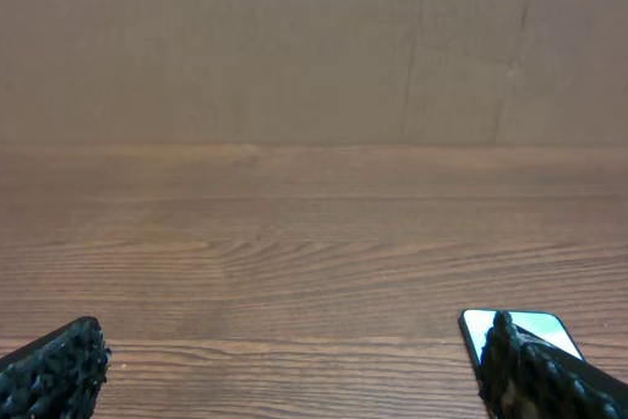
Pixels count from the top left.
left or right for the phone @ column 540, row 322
right
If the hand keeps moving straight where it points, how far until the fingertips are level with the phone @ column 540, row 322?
6.2 inches
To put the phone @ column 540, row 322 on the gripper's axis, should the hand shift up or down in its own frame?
down
